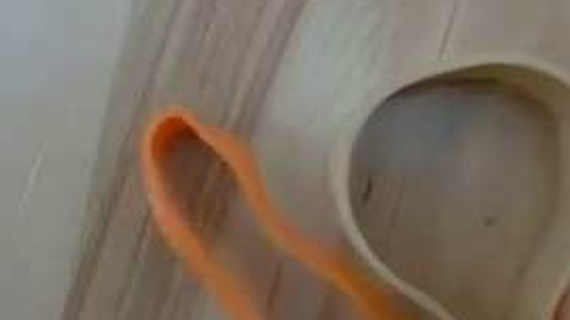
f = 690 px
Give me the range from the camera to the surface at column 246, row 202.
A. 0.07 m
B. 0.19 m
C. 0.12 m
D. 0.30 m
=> C
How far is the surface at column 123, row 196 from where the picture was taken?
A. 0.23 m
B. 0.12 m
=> B
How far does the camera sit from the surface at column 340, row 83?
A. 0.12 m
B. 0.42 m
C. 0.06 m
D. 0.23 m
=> A
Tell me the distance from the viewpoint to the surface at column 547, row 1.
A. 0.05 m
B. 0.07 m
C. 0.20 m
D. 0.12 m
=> D
